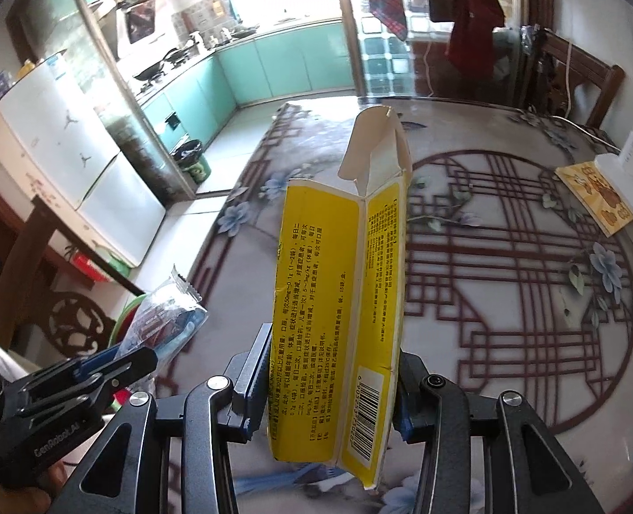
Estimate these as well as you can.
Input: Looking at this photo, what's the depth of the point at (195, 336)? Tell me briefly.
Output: Somewhere near 12.1 in.
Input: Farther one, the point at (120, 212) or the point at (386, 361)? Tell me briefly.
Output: The point at (120, 212), I'd say.
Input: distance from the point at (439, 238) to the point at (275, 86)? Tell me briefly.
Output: 105.6 in
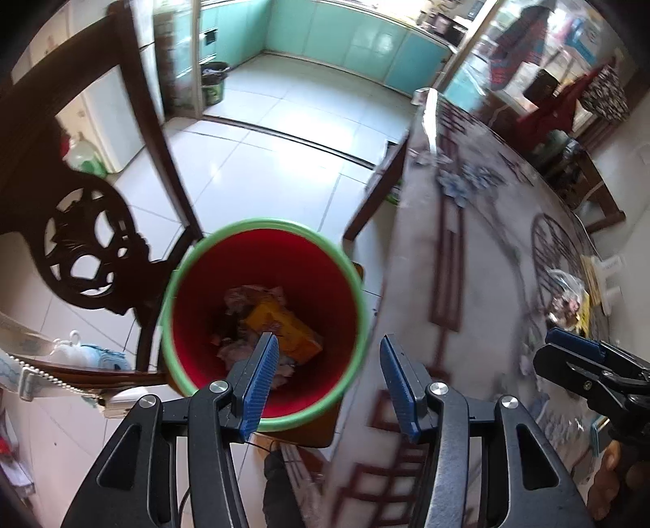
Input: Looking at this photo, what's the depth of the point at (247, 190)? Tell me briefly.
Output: Somewhere near 43.8 in.
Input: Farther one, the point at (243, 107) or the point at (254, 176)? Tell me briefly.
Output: The point at (243, 107), I'd say.
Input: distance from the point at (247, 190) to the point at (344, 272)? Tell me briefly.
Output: 38.7 in
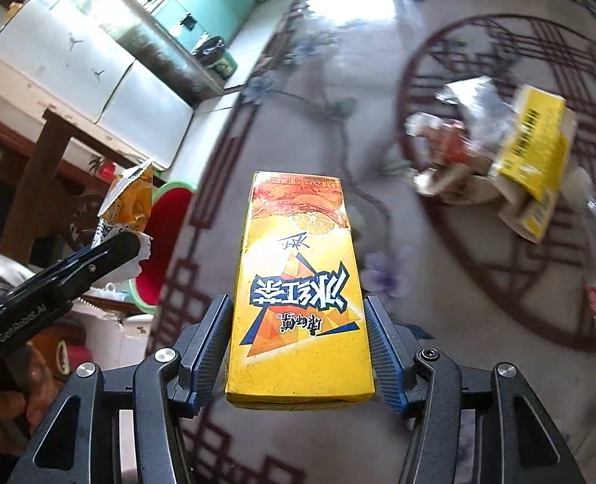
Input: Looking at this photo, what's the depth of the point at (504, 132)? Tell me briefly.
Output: Somewhere near 6.1 in.
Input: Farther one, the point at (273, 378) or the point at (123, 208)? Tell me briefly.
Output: The point at (123, 208), I'd say.
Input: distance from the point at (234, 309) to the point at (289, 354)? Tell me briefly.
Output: 1.1 in
